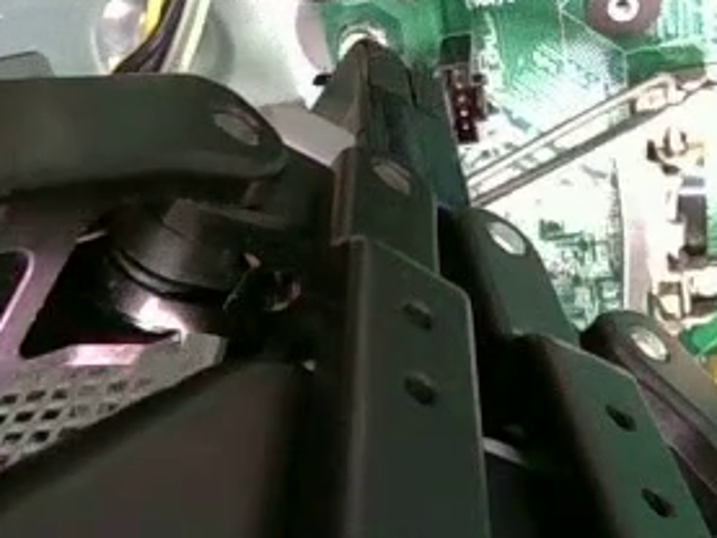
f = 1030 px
Give the depth of pixel (133, 104) relative to the camera. Report lengths in cm.
11.0cm.
Checking: how far is pixel (679, 378) from my camera right now? Report lengths in cm.
12.7cm.
Range to pixel (451, 536)? Report lengths in cm.
7.4cm.
